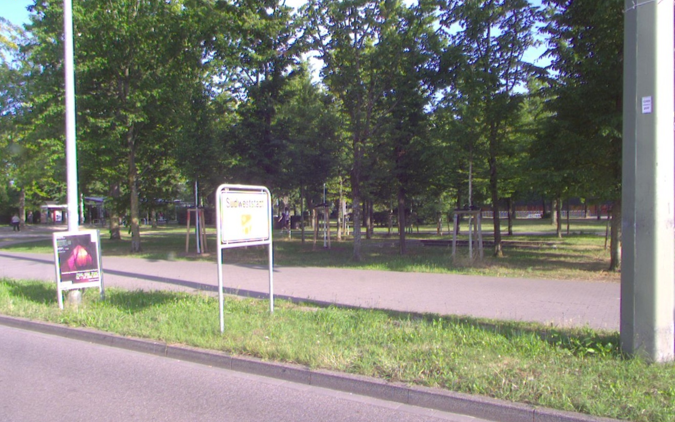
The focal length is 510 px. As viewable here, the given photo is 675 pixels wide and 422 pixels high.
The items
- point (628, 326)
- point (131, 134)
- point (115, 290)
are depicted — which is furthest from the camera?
point (131, 134)

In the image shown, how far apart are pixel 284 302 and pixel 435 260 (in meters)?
6.02

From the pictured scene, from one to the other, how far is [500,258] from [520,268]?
238 cm

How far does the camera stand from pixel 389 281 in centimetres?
941

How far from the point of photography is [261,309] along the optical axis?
7.26 meters

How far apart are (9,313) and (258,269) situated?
5081mm

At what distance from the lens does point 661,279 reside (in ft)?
15.1

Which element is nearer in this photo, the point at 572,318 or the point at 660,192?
the point at 660,192

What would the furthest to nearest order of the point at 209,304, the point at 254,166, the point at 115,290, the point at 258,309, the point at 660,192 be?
the point at 254,166
the point at 115,290
the point at 209,304
the point at 258,309
the point at 660,192

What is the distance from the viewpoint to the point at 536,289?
8.37 meters

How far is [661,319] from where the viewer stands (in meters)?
4.59

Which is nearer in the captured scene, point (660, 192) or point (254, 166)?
point (660, 192)

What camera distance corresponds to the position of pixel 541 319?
639 cm

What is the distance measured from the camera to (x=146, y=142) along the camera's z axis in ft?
61.8

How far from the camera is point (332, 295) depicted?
8.32m

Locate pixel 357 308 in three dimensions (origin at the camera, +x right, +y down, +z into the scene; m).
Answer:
(0.27, 1.31, 7.00)

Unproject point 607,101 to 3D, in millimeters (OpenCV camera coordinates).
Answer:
(5283, -2055, 10085)

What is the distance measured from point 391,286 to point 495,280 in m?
2.01

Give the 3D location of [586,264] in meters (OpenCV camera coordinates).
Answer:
(5.88, 1.23, 12.07)

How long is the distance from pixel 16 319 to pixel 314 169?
13.8m

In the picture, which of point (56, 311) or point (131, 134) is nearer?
point (56, 311)

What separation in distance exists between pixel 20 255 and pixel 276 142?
9.88m

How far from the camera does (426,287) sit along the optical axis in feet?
28.8
